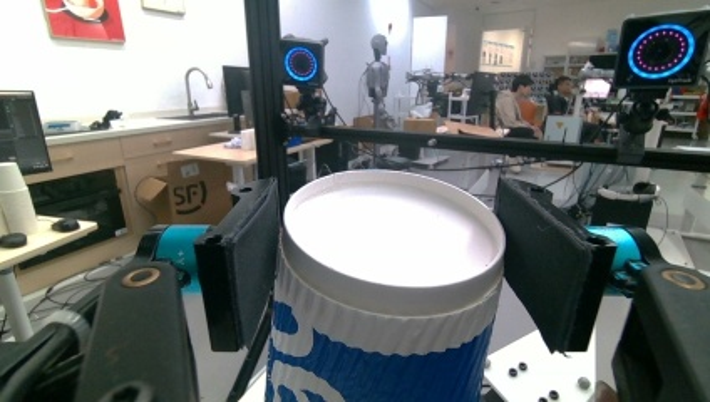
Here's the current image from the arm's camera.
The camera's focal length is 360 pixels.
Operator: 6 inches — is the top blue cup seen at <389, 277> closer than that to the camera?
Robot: yes
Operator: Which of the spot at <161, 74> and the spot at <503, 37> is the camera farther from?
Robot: spot at <503, 37>
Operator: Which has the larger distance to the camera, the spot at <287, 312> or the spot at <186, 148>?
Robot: spot at <186, 148>
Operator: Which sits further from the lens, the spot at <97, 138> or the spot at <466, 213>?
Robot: spot at <97, 138>
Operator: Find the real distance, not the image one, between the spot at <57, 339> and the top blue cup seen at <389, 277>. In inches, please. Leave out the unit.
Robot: 2.4
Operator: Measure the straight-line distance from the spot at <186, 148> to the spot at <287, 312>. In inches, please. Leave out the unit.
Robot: 117.6
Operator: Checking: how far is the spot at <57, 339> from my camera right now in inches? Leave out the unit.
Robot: 2.4
